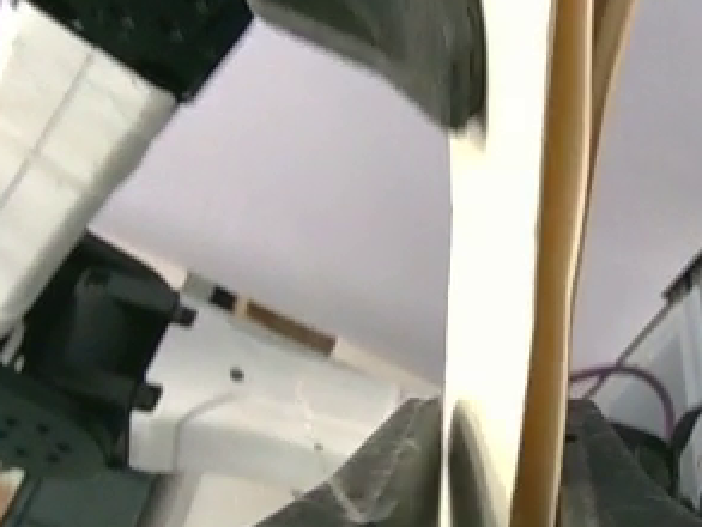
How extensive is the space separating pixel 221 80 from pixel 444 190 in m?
0.173

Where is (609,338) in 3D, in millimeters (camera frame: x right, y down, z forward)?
(213, 62, 833)

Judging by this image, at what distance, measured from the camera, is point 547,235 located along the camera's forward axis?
103 millimetres

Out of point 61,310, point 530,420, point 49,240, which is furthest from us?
point 61,310

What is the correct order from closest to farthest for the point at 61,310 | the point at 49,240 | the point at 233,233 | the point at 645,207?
the point at 49,240
the point at 61,310
the point at 645,207
the point at 233,233

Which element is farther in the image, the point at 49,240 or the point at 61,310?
the point at 61,310

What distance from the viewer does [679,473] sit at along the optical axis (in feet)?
2.181

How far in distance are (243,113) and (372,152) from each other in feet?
0.306

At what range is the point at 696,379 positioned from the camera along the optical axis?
704 millimetres

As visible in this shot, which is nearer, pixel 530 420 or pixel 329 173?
pixel 530 420

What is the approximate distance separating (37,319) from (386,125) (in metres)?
0.342

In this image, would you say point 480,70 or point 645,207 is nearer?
point 480,70

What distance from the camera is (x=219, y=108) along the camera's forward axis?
76.5 cm

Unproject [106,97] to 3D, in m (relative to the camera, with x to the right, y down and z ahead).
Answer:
(-0.071, -0.050, 0.333)

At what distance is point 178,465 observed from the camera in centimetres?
47.5

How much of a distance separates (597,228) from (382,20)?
2.098ft

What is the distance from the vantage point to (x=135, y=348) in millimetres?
478

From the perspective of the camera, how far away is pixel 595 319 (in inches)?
32.43

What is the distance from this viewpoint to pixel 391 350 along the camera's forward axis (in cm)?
88.2

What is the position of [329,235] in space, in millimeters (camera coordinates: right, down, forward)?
(-13, -21, 816)

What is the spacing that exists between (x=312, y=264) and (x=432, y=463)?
2.328ft

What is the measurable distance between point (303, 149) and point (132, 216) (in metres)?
0.157

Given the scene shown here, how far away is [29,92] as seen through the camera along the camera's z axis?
340 mm
